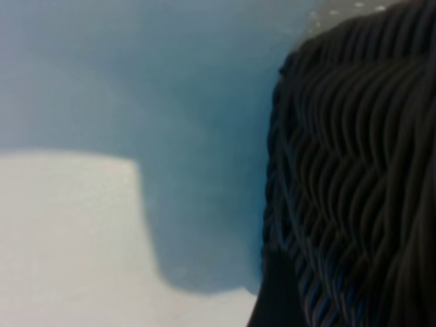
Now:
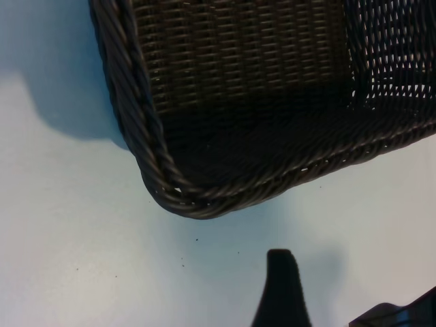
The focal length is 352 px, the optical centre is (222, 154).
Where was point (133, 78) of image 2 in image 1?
moved
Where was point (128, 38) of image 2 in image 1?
moved
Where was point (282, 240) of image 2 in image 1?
out of view
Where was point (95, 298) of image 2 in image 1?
out of view
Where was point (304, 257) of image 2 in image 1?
out of view
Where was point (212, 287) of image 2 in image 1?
out of view
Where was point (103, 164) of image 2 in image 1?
out of view
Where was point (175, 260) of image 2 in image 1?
out of view
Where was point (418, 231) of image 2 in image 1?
out of view
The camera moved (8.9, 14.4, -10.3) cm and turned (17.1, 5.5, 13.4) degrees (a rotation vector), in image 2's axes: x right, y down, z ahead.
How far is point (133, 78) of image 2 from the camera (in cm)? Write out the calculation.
Same point in image 1: it moved, so can't triangulate
Depth by eye ≈ 11.0 cm
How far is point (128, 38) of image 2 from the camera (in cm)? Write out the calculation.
Same point in image 1: it moved, so can't triangulate
Depth by eye ≈ 11.0 cm
